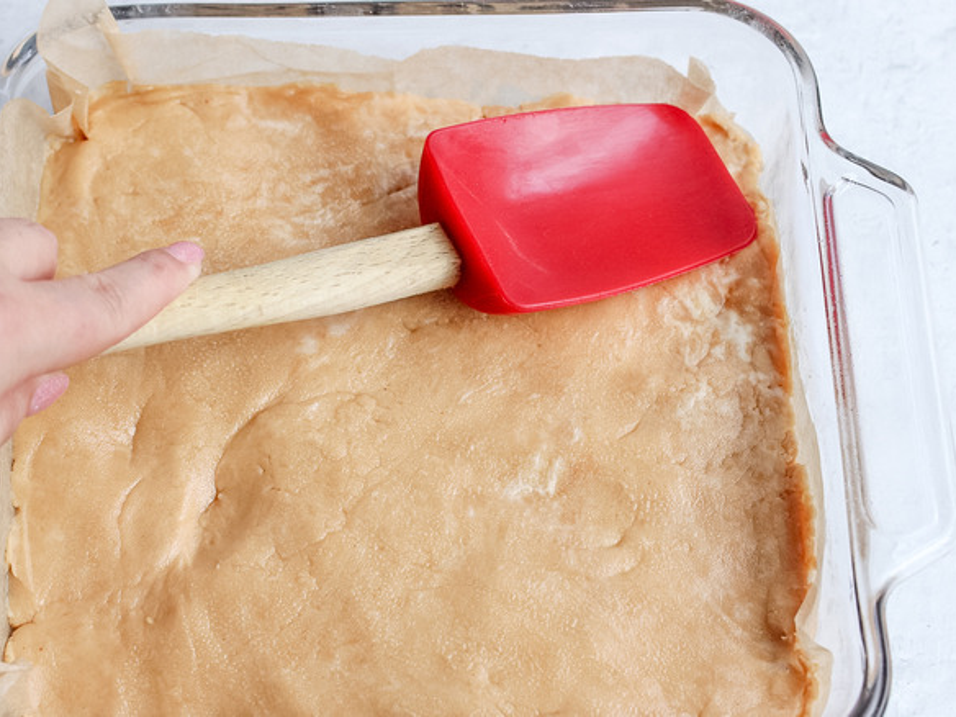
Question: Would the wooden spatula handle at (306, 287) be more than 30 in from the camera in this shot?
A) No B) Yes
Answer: A

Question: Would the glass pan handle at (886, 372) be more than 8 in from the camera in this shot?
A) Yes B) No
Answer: A

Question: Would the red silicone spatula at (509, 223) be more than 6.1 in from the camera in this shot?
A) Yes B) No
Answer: A

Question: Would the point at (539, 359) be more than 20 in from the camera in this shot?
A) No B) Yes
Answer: A

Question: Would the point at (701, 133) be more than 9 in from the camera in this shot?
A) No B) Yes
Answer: B

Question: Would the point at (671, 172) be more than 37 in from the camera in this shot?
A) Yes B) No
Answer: B

